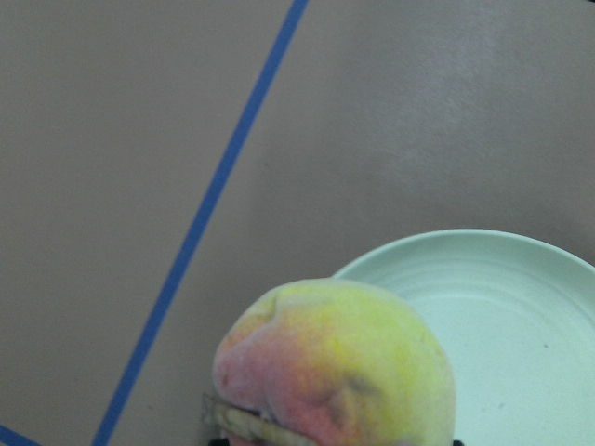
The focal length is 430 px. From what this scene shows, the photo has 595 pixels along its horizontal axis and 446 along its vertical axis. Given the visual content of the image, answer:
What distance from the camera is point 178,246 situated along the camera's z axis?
280 millimetres

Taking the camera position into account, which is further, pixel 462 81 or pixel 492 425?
pixel 462 81

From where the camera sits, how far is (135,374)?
27.6 cm

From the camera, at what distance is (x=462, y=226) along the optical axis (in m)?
0.264

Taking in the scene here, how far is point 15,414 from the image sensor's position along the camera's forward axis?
0.281 m

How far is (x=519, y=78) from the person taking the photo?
268mm

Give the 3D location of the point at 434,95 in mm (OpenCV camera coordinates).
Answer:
(87, -80, 272)

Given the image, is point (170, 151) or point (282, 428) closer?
point (282, 428)

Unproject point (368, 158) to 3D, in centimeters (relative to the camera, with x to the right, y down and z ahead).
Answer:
(4.5, -4.0, 27.3)

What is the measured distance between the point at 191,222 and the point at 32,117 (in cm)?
13.7

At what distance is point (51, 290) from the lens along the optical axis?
0.286 meters

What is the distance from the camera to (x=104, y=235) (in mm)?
285

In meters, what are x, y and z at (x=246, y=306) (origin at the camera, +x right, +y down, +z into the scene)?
(-0.032, 0.054, 0.273)

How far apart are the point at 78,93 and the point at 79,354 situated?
0.176m

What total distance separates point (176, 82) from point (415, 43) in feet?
0.524

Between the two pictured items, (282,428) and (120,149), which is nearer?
(282,428)

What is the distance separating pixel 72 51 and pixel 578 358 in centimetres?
37.7

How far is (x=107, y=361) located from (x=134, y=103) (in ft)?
0.565

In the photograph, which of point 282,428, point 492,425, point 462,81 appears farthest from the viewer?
point 462,81

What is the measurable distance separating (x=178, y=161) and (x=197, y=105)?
1.56 inches

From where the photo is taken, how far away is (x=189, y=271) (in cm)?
27.8

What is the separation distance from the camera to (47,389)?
28.0cm

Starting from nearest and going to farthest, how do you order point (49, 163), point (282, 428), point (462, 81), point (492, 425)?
point (282, 428) < point (492, 425) < point (462, 81) < point (49, 163)
